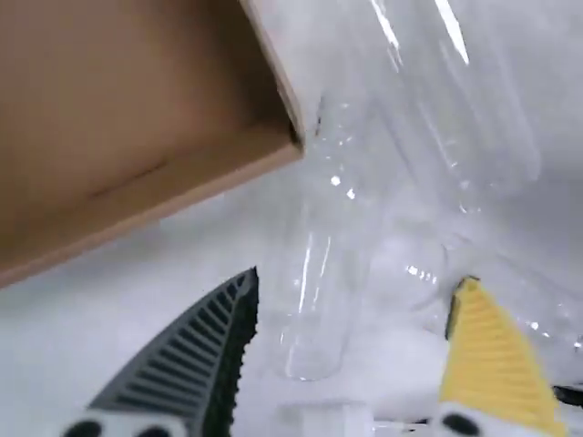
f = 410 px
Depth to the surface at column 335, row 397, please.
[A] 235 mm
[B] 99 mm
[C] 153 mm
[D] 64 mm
[A]
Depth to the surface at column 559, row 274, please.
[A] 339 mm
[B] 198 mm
[B]
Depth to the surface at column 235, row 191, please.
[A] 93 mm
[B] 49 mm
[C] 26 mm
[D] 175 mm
[D]
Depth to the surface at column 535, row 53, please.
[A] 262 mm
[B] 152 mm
[B]
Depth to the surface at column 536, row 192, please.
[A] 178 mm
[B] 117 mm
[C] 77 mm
[A]
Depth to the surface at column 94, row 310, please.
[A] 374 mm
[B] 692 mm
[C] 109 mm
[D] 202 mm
[D]
